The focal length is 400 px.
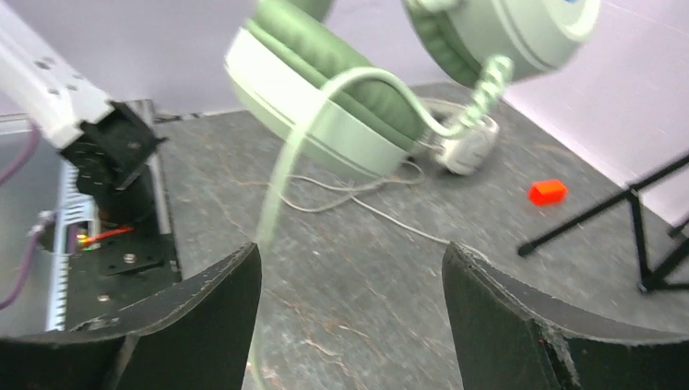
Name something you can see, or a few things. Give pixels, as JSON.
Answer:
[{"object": "cable", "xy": [276, 194]}]

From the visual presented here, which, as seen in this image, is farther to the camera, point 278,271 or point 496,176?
point 496,176

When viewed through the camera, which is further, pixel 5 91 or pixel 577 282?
pixel 577 282

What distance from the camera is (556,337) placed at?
6.4 centimetres

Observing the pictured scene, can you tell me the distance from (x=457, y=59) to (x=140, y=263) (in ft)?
1.476

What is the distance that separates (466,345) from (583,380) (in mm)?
61

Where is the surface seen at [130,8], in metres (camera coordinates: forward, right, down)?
(0.660, -0.347, -0.303)

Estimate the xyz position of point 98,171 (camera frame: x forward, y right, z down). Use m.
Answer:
(0.435, -0.265, -0.025)

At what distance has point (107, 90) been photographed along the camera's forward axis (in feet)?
2.383

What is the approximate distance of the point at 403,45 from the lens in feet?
2.978

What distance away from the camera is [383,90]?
0.157 meters

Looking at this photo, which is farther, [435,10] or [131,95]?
[131,95]

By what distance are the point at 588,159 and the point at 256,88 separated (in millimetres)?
743

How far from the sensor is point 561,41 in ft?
0.449

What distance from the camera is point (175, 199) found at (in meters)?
0.570

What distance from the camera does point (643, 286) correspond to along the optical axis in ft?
1.599

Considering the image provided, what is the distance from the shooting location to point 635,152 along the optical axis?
0.664 m

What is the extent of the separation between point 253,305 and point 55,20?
71.8 cm
